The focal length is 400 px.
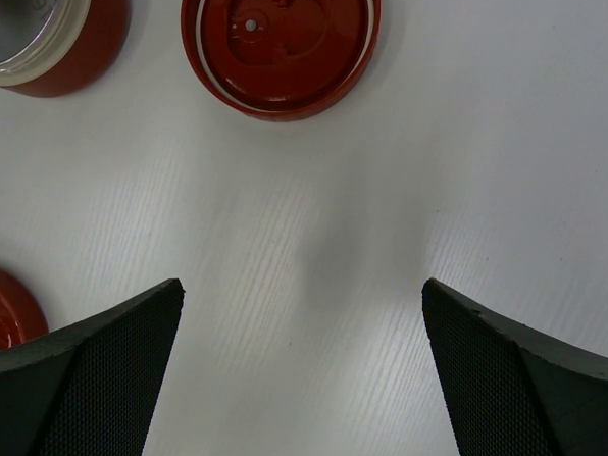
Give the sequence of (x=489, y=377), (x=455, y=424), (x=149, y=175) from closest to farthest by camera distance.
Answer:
(x=489, y=377), (x=455, y=424), (x=149, y=175)

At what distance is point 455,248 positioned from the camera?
0.769ft

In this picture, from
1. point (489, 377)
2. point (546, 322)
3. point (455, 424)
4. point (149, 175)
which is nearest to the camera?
point (489, 377)

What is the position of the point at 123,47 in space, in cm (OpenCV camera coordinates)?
(-11.9, -12.0, 26.5)

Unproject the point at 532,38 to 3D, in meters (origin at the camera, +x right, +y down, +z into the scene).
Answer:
(0.129, -0.108, 0.224)

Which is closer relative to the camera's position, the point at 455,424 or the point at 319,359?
the point at 455,424

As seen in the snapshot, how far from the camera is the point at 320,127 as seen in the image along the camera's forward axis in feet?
0.81

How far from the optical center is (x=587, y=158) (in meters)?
0.22

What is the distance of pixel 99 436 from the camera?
0.09 metres

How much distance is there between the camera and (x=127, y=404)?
0.344 ft

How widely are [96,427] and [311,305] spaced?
0.17 metres

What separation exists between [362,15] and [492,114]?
9.4 centimetres

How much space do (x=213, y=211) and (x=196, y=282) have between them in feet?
0.16

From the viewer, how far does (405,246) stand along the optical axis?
23.9 centimetres

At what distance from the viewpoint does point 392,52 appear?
0.24 meters

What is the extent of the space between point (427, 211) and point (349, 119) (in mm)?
73

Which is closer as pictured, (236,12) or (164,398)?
(236,12)

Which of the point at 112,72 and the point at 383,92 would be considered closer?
the point at 383,92

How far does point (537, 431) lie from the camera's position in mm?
75

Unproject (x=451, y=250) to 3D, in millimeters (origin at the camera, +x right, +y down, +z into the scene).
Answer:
(87, 13, 235)

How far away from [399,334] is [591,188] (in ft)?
0.45

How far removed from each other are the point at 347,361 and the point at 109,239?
0.583 feet

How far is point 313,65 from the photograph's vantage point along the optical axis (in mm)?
235
